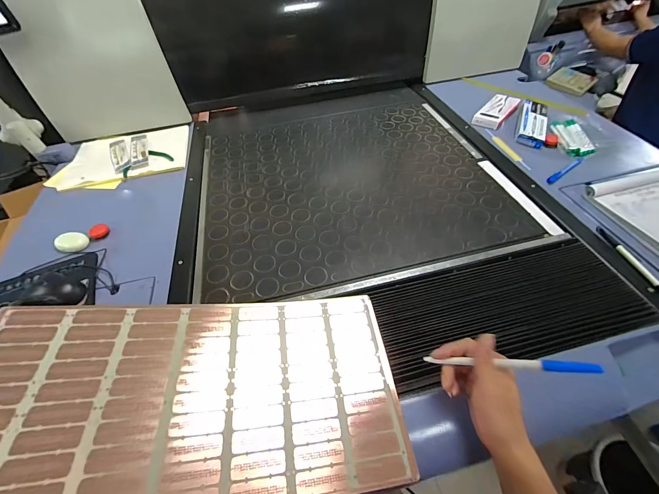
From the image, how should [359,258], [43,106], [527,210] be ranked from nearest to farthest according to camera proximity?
[359,258], [527,210], [43,106]

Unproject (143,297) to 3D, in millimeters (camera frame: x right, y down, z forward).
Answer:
(-335, 92, 530)

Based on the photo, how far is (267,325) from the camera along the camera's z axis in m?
0.44

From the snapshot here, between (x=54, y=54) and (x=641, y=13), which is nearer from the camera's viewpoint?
(x=54, y=54)

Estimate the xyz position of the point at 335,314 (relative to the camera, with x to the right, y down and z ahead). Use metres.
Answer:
(0.010, 0.108, 0.468)

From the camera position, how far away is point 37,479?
0.898 feet

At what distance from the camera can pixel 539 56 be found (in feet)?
4.75

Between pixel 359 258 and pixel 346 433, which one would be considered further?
pixel 359 258

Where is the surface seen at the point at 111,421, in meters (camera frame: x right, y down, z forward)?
(-0.236, 0.189, 0.318)

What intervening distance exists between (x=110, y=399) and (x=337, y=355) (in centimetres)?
27.4

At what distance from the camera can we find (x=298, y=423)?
0.36 meters

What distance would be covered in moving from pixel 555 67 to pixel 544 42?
0.14 metres

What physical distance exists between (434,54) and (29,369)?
1406 mm

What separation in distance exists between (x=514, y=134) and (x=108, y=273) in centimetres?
104.4

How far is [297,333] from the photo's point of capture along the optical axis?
1.457 feet

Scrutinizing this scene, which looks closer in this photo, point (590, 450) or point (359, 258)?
point (359, 258)

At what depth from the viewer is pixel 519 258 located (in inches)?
22.23

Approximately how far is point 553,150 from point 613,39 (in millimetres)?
1329

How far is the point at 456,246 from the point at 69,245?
0.82m

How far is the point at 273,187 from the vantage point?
28.39 inches

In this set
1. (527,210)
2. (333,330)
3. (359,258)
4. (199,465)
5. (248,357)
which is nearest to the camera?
(199,465)

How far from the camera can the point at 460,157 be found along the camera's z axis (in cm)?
75.5

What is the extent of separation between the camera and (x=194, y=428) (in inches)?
13.26
